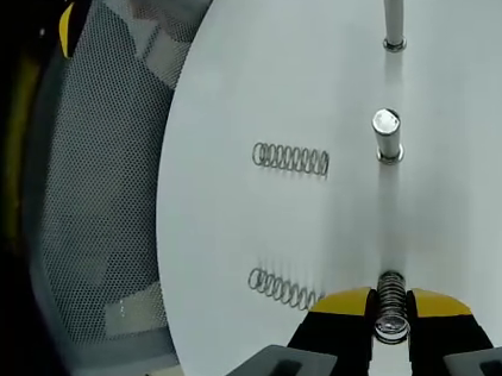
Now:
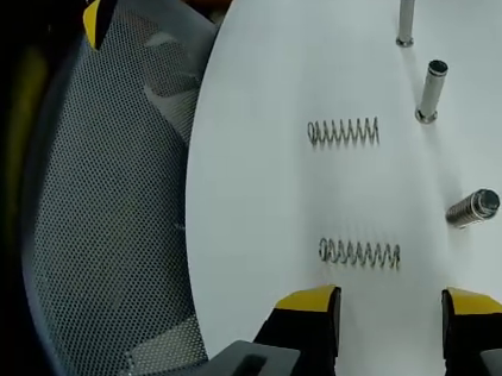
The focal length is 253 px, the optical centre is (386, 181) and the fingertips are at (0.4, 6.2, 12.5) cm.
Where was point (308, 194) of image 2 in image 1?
[250, 222]
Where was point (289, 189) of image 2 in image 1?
[234, 212]
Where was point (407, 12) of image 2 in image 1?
[395, 12]
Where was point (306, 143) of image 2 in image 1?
[254, 165]
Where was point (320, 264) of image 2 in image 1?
[253, 290]
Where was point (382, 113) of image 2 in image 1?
[339, 142]
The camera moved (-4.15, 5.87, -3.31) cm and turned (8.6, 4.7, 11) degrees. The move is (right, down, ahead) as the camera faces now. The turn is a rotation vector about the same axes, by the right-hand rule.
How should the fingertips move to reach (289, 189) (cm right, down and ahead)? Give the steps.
Same point in image 1: (234, 212)
Lens distortion: too large to triangulate
Estimated depth: about 17.6 cm
Right of the camera: about -7.1 cm
Down from the camera: about 0.6 cm
Offset = (right, down, depth) - fingertips = (-7.1, 0.6, 17.6) - (0.4, 6.2, 12.5) = (-7.5, -5.6, 5.1) cm
Is that point where the fingertips would close? no
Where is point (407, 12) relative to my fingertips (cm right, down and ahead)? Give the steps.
Same point in image 1: (395, 12)
Lens distortion: too large to triangulate
Estimated depth: about 17.5 cm
Right of the camera: about 1.7 cm
Down from the camera: about -14.0 cm
Offset = (right, down, depth) - fingertips = (1.7, -14.0, 17.5) - (0.4, 6.2, 12.5) = (1.3, -20.2, 5.0) cm
Is that point where the fingertips would close? no
